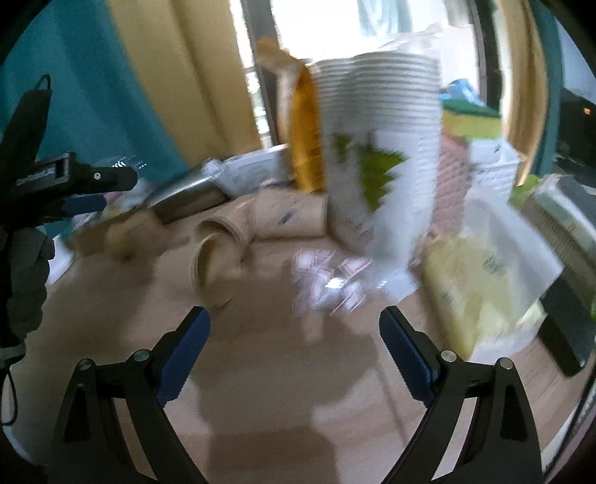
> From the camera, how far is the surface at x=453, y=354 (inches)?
2.6
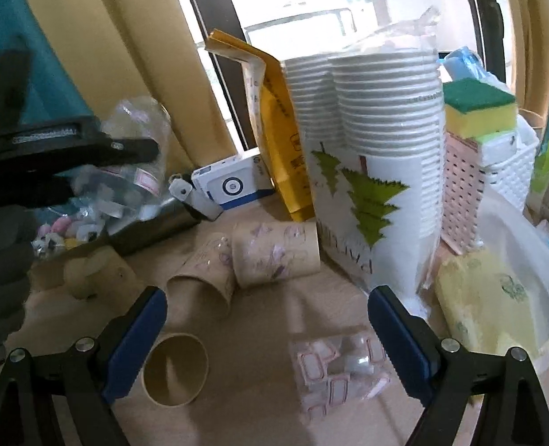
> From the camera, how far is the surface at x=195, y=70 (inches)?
13.5
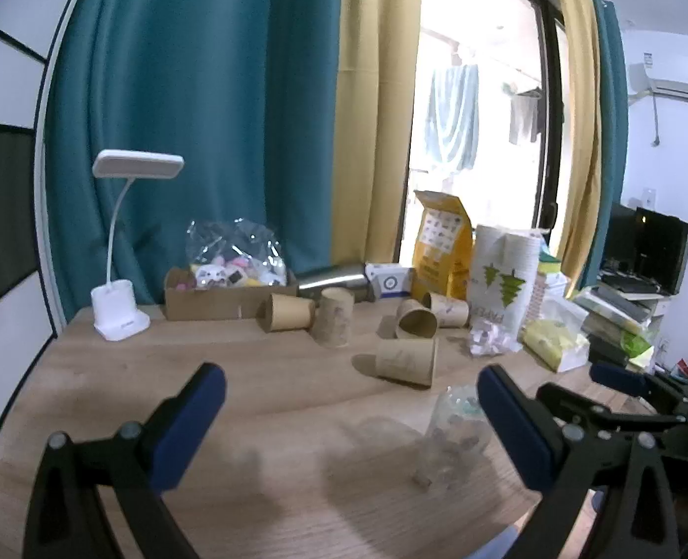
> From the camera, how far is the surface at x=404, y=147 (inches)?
24.7
